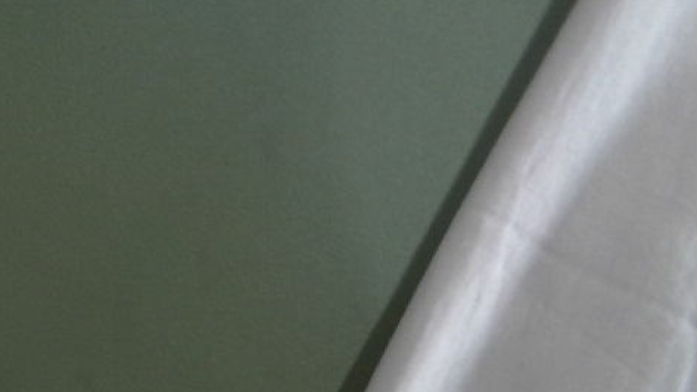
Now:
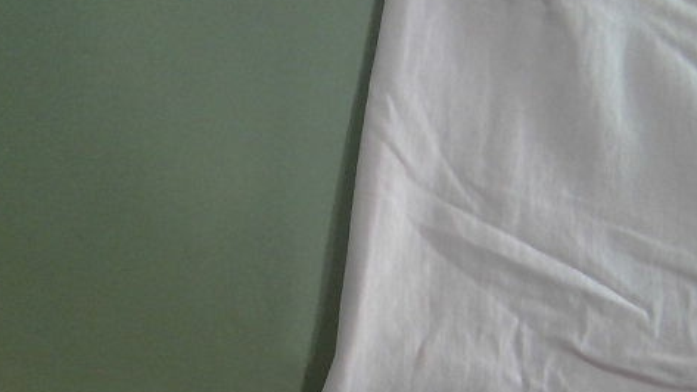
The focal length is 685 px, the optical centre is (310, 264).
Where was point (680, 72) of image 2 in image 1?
out of view
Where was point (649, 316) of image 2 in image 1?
out of view
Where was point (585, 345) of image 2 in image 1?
out of view
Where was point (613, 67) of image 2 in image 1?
out of view
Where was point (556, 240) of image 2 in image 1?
out of view
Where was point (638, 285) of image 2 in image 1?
out of view
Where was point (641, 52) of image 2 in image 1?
out of view
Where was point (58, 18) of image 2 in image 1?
out of view
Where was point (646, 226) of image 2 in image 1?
out of view
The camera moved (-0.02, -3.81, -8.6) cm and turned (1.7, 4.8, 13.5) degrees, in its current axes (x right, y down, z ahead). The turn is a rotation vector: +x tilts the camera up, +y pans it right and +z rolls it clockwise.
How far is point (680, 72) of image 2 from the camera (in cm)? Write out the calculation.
In image 1: out of view, so can't triangulate
Estimated depth ≈ 26.8 cm
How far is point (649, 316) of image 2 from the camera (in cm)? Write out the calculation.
In image 1: out of view, so can't triangulate
Estimated depth ≈ 25.9 cm
